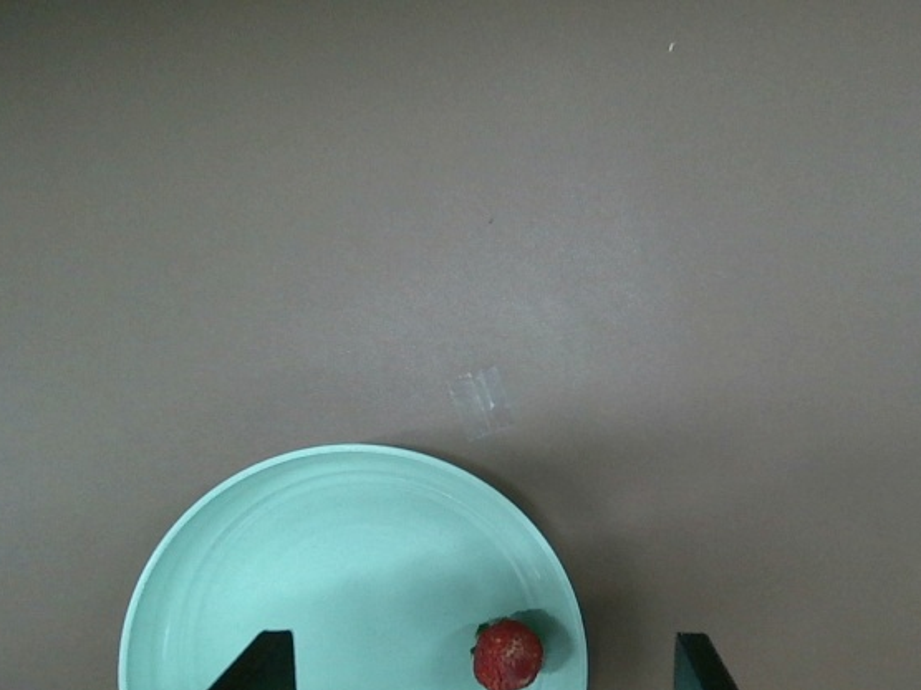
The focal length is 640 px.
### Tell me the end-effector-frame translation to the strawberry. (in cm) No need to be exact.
right by 0; down by 5; forward by 10

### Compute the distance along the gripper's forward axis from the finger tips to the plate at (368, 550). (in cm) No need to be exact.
13

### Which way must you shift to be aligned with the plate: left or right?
left

